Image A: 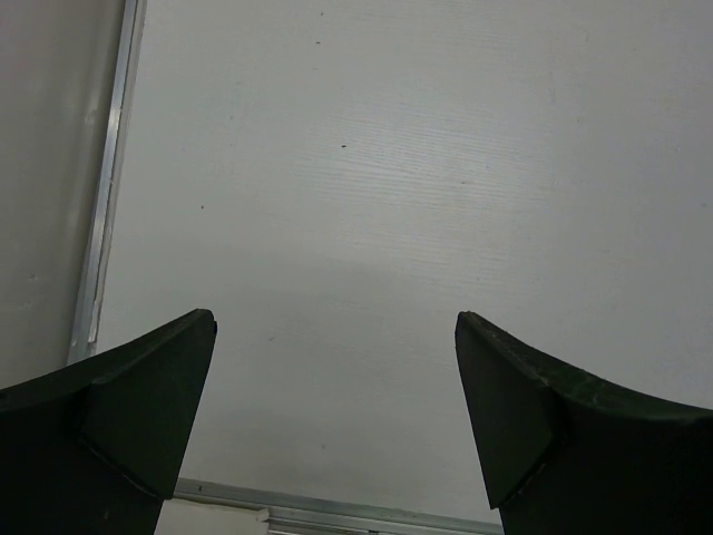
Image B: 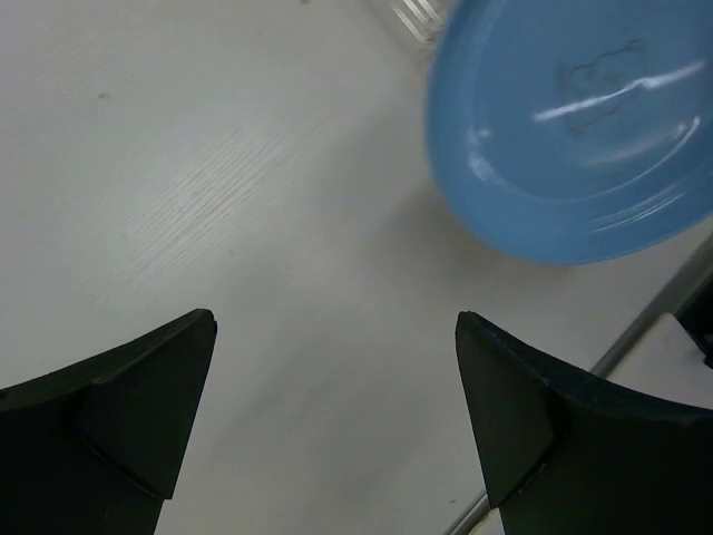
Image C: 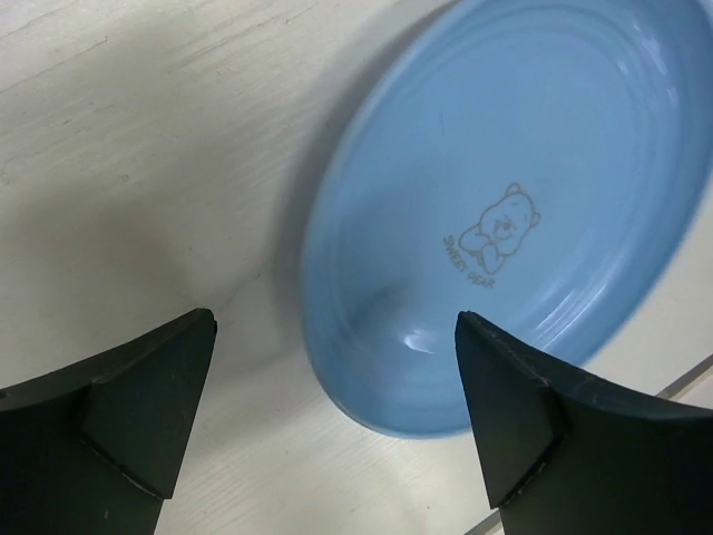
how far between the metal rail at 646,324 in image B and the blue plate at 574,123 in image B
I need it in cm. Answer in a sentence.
The distance of the metal rail at 646,324 in image B from the blue plate at 574,123 in image B is about 36.5 centimetres.

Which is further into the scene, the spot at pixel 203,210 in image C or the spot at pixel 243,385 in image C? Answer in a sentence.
When the spot at pixel 203,210 in image C and the spot at pixel 243,385 in image C are compared by camera distance, the farther is the spot at pixel 243,385 in image C.

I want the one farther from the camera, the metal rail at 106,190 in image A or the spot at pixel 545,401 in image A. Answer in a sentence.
Of the metal rail at 106,190 in image A and the spot at pixel 545,401 in image A, the one sitting further away is the metal rail at 106,190 in image A.

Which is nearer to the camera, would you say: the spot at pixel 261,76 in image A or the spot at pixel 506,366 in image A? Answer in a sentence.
When the spot at pixel 261,76 in image A and the spot at pixel 506,366 in image A are compared by distance to the camera, the closer is the spot at pixel 506,366 in image A.

